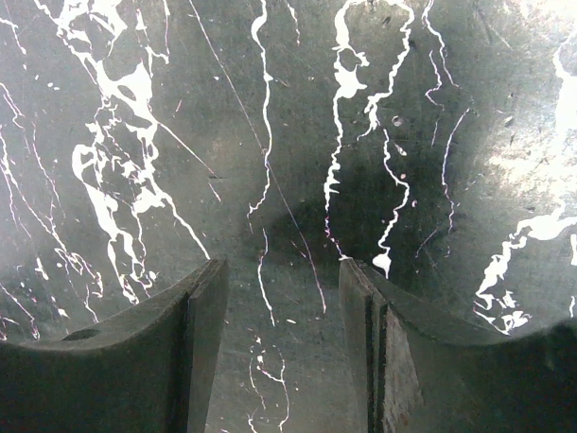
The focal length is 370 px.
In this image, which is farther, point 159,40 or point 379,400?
point 159,40

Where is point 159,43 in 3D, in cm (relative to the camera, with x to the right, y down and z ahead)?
(-4.9, -6.6, 14.2)

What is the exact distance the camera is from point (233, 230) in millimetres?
168

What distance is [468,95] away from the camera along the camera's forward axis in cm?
11.3

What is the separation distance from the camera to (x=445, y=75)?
11.3 centimetres

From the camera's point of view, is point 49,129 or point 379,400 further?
point 49,129

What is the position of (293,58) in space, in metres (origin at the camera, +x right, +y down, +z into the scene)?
(0.002, -0.054, 0.127)

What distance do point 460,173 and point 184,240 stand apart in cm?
12.5

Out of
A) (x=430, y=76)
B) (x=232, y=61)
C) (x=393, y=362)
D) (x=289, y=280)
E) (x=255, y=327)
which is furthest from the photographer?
(x=255, y=327)

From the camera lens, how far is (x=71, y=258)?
0.221 metres

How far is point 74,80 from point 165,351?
140 mm

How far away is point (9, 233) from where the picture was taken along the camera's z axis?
0.232 meters

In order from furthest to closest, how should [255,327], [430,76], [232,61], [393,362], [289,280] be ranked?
1. [255,327]
2. [289,280]
3. [232,61]
4. [430,76]
5. [393,362]

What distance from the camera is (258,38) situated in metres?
0.128

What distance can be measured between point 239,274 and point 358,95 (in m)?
0.099

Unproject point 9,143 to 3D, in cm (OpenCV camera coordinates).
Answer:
(-14.7, -3.9, 19.6)

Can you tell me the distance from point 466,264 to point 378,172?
47mm

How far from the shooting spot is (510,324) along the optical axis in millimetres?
140

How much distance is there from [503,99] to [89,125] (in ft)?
0.553

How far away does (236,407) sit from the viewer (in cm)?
22.6

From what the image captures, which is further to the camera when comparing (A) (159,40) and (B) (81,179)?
(B) (81,179)

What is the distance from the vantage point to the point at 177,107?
151mm

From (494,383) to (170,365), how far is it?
6.6cm
